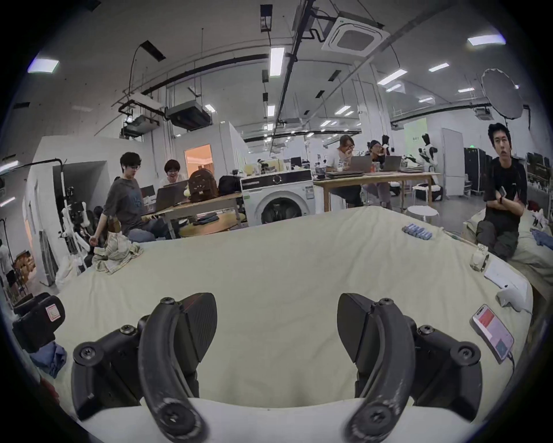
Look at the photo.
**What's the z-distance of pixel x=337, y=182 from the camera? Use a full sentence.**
The depth at pixel x=337, y=182 is 1.27 metres.

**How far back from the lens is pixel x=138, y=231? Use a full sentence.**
The depth at pixel x=138, y=231 is 1.22 metres.

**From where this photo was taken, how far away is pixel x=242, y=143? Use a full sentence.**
Pixel x=242, y=143 lies at roughly 6.83 metres from the camera.

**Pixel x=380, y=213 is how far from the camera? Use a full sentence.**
The depth of pixel x=380, y=213 is 0.82 metres.

